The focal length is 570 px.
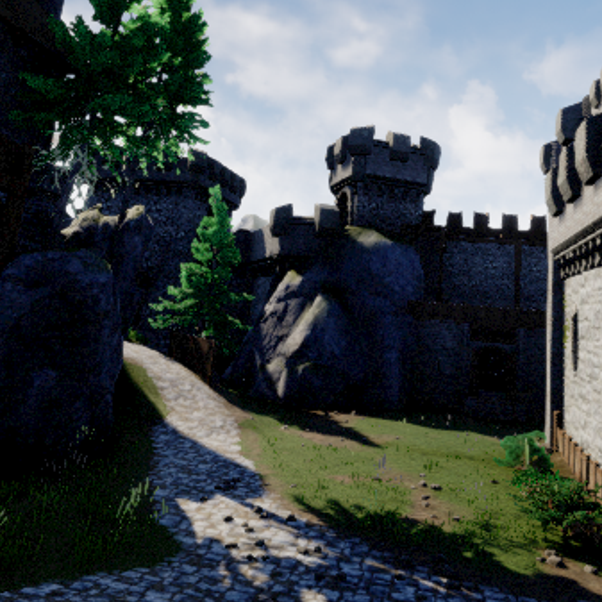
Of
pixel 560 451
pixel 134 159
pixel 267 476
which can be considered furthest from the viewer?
pixel 134 159

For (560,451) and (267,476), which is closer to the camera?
(267,476)

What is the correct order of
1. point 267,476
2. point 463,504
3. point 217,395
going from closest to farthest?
point 463,504 → point 267,476 → point 217,395

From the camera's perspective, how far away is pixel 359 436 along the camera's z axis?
2491 centimetres

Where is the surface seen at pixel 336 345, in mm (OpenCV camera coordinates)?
(2059, 2190, 31965)

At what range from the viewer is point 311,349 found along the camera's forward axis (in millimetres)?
32023

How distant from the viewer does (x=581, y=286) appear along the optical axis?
821 inches

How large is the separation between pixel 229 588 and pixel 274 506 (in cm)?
463

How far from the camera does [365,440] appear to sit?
24338mm

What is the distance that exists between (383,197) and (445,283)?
759 centimetres

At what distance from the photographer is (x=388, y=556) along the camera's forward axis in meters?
13.4

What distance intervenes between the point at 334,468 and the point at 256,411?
826 centimetres

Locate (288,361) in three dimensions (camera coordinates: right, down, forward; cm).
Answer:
(-54, 303, 3250)

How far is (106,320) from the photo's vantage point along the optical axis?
63.4 feet

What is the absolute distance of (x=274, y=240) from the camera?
40282 millimetres

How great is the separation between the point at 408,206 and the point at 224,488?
26517mm

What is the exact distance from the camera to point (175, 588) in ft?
36.8

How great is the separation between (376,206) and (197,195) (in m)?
18.9

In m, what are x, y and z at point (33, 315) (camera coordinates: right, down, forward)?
(-7.61, 0.22, 17.63)

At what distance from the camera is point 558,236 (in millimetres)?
22949

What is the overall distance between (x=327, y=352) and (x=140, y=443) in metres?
12.4

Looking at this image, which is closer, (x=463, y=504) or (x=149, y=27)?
(x=463, y=504)

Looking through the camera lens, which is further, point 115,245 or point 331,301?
point 331,301
